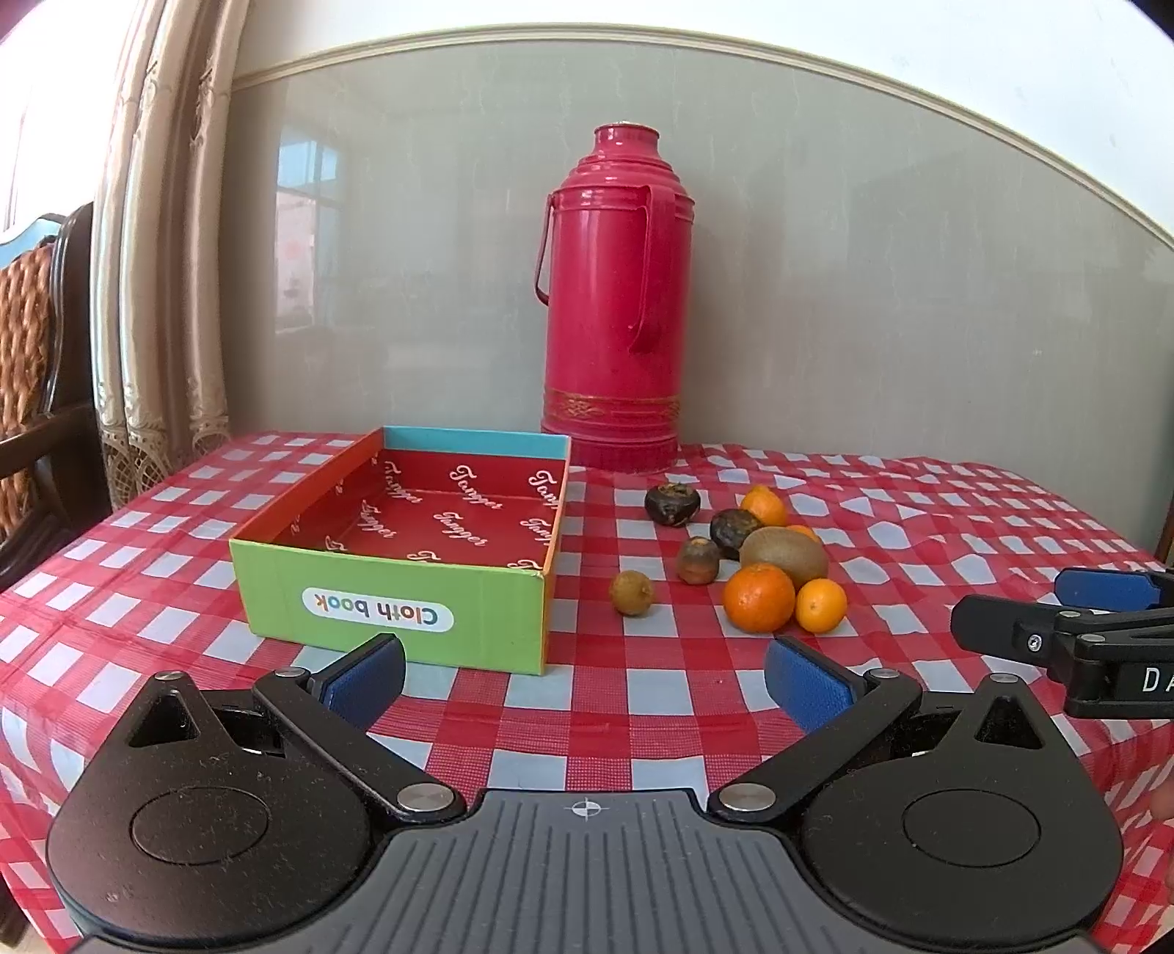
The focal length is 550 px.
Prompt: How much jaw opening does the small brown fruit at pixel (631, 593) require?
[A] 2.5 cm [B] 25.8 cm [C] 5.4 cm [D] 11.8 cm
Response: A

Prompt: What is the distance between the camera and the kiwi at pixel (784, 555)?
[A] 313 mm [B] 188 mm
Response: A

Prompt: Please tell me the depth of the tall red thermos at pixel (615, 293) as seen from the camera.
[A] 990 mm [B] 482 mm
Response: B

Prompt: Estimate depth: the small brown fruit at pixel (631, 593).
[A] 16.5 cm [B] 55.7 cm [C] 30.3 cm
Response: C

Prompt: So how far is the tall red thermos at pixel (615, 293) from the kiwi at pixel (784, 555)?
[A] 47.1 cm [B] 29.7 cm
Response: B

